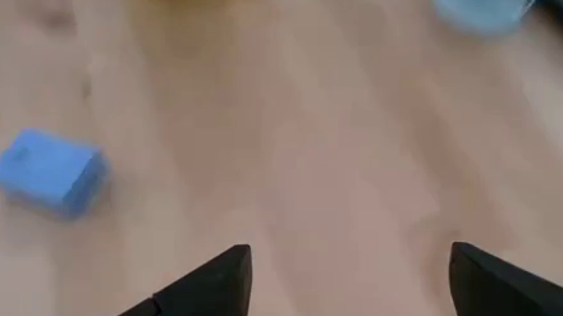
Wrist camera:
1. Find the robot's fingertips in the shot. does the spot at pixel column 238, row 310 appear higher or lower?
lower
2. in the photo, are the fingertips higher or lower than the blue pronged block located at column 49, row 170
lower
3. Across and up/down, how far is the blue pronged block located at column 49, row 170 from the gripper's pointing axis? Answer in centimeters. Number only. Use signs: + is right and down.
(-18.7, 2.7)
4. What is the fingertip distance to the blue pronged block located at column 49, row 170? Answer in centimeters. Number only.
25.1
